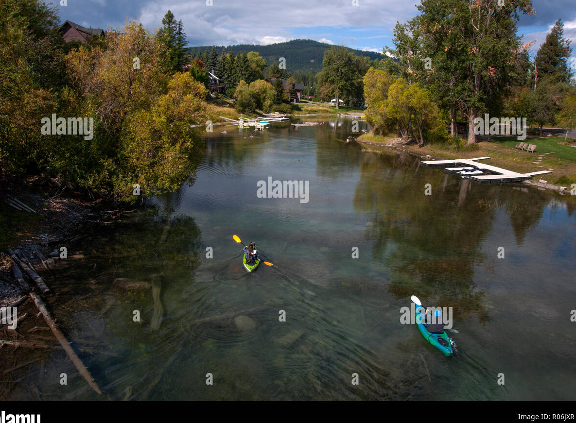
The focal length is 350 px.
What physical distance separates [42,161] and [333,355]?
25142mm

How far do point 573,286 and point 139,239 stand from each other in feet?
98.7

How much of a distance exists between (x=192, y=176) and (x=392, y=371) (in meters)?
30.0

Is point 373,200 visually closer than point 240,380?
No

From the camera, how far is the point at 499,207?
126ft

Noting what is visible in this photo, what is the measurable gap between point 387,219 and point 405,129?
4902 cm

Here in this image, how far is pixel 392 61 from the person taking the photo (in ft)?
262

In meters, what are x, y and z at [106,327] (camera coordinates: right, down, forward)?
(-8.81, 5.63, 16.83)

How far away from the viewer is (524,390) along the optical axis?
14655 millimetres

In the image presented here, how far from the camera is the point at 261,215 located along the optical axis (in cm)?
3309

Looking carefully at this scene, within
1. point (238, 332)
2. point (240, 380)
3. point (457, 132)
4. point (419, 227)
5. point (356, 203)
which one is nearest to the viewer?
point (240, 380)

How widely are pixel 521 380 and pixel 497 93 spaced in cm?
6599

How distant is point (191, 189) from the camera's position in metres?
41.0

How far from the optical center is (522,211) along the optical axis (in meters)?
36.9

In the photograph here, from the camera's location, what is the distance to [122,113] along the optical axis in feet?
97.8

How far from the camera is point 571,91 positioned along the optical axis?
66152 millimetres

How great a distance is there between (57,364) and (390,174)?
46.6 meters

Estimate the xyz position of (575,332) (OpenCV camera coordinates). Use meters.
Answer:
(14.83, 6.27, 18.27)

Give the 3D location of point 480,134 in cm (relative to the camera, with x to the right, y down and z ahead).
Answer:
(3712, -1476, 6813)

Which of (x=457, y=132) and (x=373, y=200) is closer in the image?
(x=373, y=200)

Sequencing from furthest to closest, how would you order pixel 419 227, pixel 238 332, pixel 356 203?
pixel 356 203, pixel 419 227, pixel 238 332

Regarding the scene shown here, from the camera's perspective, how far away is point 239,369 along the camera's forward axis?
15.0m

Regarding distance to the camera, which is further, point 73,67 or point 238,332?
point 73,67
